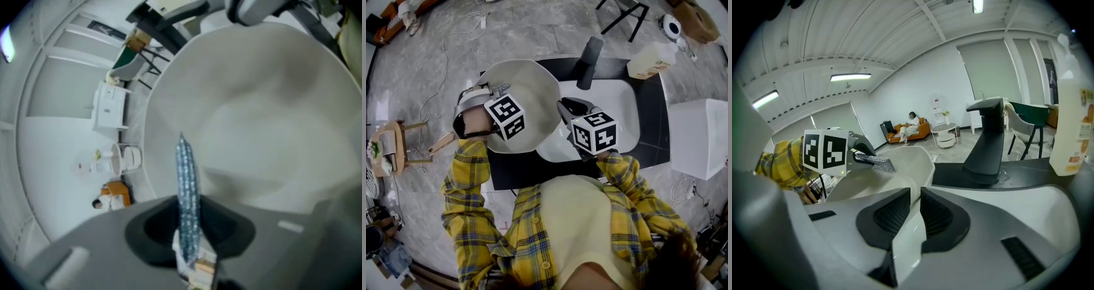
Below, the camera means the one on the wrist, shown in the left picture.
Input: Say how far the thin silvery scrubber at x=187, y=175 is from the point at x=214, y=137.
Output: Just about 11.6 cm.
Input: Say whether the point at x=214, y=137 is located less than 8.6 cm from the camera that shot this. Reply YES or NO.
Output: NO.
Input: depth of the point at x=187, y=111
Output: The point at x=187, y=111 sits about 18.1 cm away.
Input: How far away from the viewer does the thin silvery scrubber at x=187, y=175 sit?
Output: About 10.1 cm.
